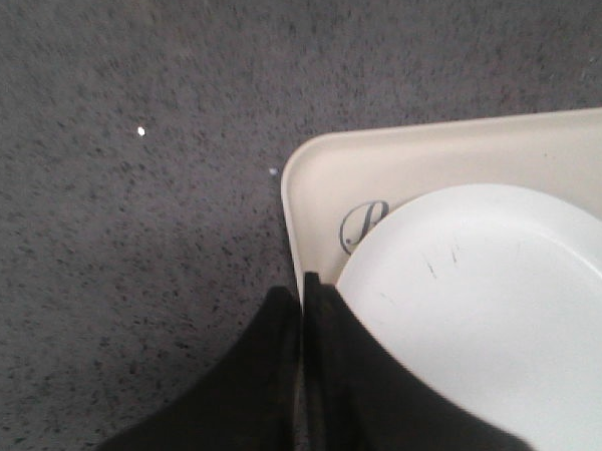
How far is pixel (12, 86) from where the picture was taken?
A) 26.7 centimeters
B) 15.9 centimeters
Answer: A
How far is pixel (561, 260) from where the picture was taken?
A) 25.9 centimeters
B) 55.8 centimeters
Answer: A
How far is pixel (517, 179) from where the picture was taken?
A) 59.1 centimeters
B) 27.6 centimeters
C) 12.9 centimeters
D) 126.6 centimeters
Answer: B
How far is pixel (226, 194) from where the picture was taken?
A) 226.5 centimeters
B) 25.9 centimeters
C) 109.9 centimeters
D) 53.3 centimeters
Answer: B
